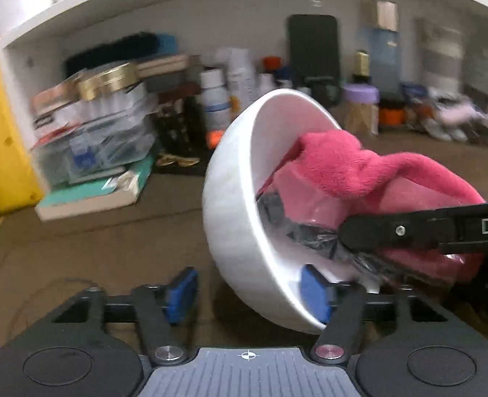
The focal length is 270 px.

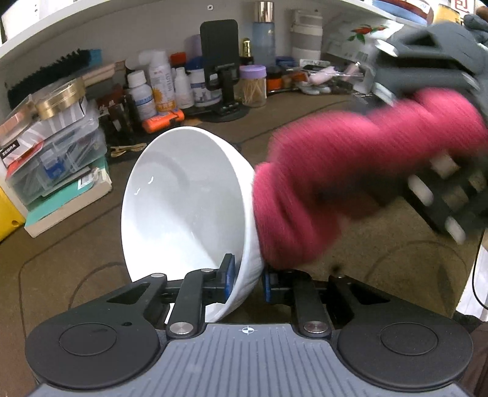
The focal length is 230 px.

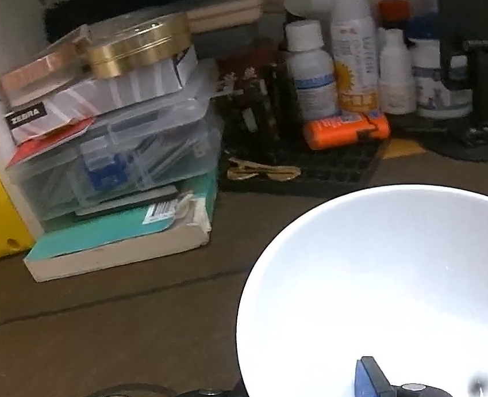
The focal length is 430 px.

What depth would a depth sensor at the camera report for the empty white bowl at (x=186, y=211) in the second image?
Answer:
152 millimeters
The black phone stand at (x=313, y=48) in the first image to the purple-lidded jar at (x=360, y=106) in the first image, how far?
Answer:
93 millimeters
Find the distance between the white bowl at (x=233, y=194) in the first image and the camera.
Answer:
92 millimeters
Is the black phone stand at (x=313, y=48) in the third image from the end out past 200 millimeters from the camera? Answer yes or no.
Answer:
Yes
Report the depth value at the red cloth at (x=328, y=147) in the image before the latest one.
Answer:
67 millimeters
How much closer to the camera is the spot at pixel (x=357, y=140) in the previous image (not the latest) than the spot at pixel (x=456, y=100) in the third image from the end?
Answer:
258 millimeters
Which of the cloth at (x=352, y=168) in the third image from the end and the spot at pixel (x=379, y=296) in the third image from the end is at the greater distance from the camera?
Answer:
The cloth at (x=352, y=168) in the third image from the end
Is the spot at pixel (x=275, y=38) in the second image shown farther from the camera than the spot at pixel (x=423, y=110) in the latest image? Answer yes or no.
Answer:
Yes
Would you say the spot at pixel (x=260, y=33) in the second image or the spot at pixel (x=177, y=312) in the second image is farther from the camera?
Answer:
The spot at pixel (x=260, y=33) in the second image
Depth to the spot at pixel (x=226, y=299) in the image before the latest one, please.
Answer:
98 millimeters
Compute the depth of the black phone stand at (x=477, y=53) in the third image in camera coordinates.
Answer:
277 millimeters
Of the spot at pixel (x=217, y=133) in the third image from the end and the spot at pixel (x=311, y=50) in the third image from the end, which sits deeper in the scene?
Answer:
The spot at pixel (x=217, y=133) in the third image from the end
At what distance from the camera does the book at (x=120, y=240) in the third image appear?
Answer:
284 millimeters
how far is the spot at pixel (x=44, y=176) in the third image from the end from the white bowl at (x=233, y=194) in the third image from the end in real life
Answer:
334 millimeters
